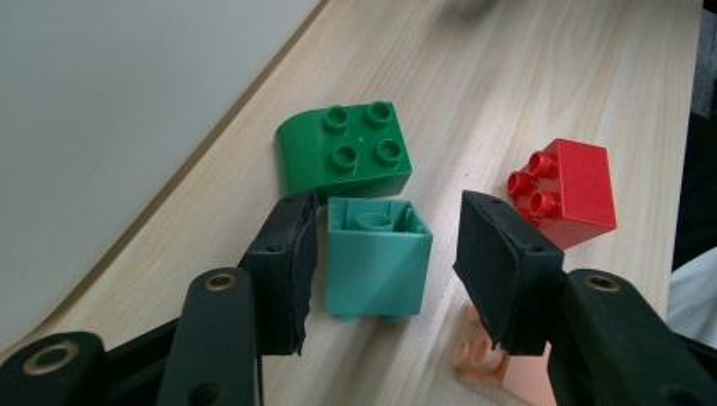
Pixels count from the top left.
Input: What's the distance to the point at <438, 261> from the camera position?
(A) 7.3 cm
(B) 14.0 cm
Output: B
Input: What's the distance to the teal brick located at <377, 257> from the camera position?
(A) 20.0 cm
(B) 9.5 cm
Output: B
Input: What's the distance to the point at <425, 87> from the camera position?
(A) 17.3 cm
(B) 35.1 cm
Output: A
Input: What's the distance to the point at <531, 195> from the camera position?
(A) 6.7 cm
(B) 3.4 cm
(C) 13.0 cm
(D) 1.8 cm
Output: C
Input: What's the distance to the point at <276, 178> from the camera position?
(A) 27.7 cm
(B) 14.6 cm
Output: B
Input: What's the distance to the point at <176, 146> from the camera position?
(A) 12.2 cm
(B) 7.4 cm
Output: A
